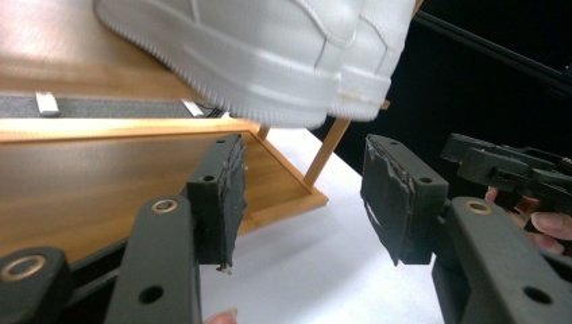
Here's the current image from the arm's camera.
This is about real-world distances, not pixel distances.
**Q: distance between the spot at pixel [315, 37] and the spot at pixel [118, 185]?**
~28.9 centimetres

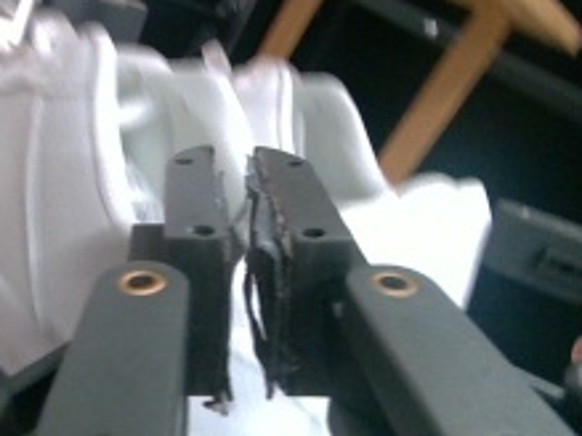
**Q: distance between the spot at pixel [283, 174] and the spot at pixel [426, 19]?**
~132.2 centimetres

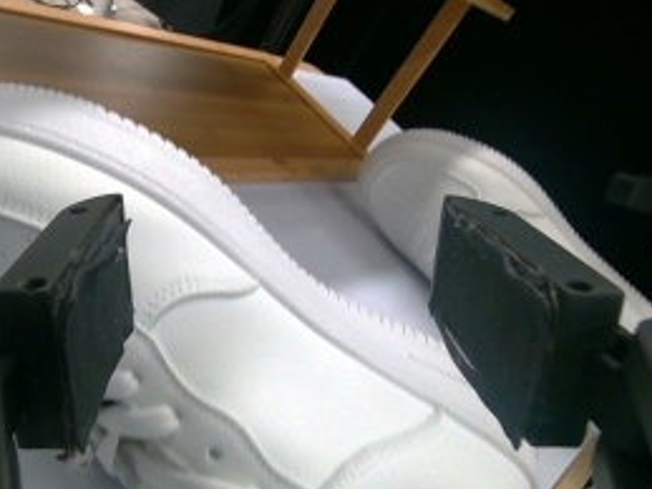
**Q: distance between the spot at pixel [527, 187] and the spot at pixel [33, 359]?**
~41.6 centimetres

